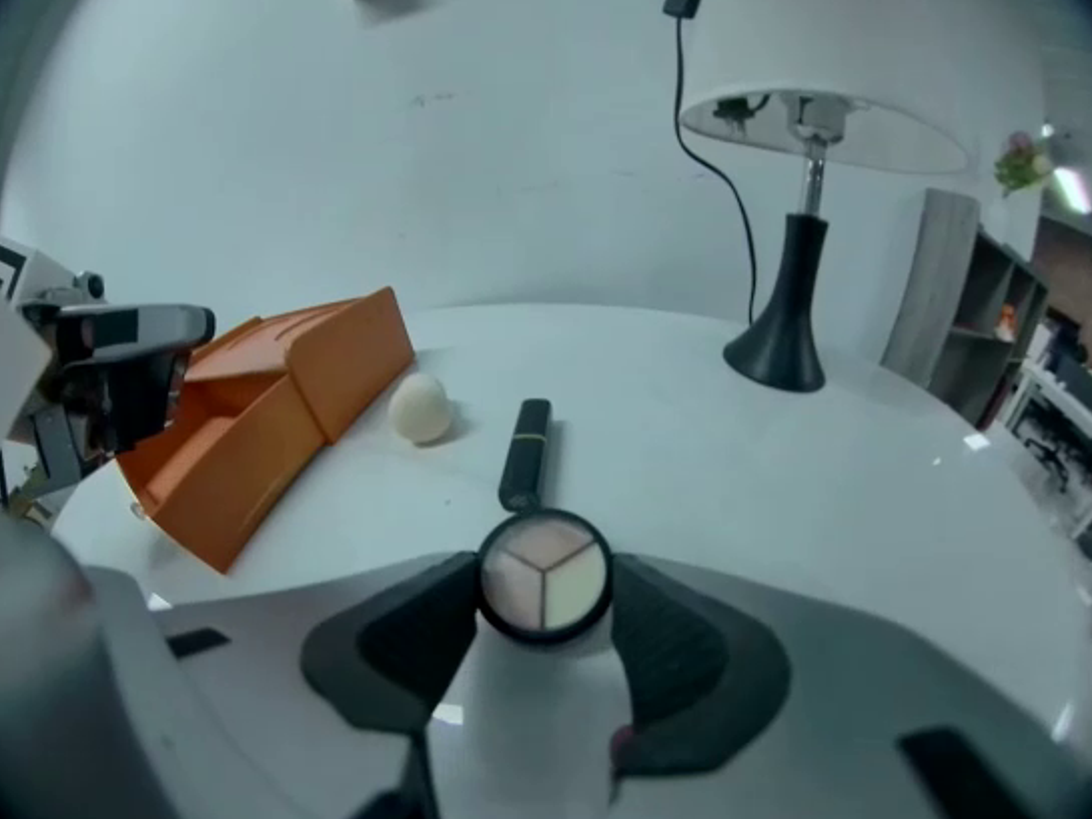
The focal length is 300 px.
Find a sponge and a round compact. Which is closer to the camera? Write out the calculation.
Sponge: pixel (421, 411), depth ≈ 18.6 cm
Round compact: pixel (546, 579), depth ≈ 9.7 cm
Depths: 9.7 < 18.6
Answer: round compact
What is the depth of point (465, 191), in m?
0.376
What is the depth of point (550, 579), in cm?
9.7
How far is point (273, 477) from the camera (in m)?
0.158
